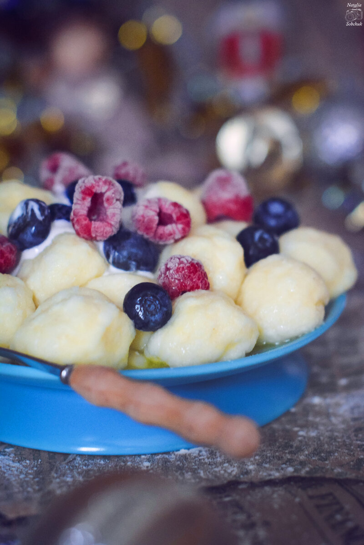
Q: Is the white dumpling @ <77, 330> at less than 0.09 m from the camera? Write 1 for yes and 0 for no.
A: 0
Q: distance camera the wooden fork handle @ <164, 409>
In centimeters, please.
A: Roughly 18.1 cm.
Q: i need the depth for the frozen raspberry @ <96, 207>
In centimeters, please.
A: Roughly 24.9 cm.
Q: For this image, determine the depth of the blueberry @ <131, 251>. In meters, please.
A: Roughly 0.245 m.
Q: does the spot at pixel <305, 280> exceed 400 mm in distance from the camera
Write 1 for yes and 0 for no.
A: 0
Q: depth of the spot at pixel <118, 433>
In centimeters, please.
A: Roughly 22.3 cm.
